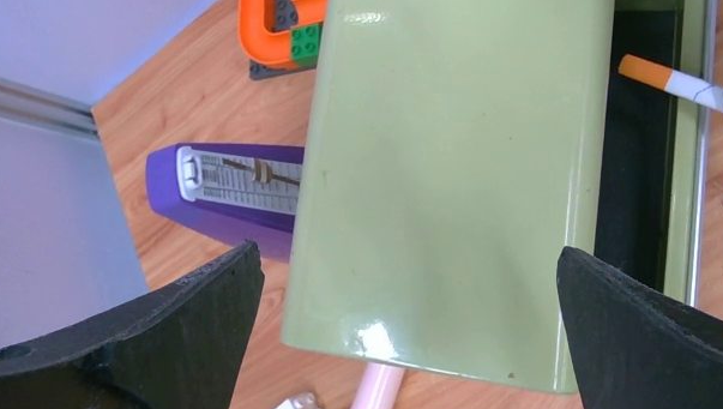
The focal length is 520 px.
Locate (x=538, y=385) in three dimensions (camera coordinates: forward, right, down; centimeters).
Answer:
(21.7, 7.6, 7.8)

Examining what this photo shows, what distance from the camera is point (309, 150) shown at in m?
0.272

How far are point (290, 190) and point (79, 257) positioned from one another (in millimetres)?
327

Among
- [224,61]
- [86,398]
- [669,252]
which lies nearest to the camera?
[86,398]

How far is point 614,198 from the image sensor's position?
361mm

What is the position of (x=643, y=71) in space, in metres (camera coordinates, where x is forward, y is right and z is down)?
(0.289, 0.167, -0.079)

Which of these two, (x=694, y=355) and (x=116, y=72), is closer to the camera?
(x=694, y=355)

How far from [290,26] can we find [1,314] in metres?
0.370

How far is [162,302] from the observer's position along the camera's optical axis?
10.2cm

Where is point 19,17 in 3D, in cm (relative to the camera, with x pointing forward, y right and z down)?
(53.9, -33.5, -18.5)

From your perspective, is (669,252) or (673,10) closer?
(669,252)

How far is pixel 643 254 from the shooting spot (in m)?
0.348

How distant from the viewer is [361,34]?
0.266 m

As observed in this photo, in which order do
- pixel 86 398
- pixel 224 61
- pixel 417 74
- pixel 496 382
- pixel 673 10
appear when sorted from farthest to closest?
1. pixel 224 61
2. pixel 673 10
3. pixel 417 74
4. pixel 496 382
5. pixel 86 398

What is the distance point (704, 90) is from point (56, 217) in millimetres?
616

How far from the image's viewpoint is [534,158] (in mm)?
227

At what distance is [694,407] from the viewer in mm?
74

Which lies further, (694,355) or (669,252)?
(669,252)

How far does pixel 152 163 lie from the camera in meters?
0.323

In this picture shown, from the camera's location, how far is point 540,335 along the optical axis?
219 millimetres

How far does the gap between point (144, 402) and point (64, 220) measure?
58.5 centimetres

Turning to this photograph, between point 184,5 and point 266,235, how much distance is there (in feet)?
1.151

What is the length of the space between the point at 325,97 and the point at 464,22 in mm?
80
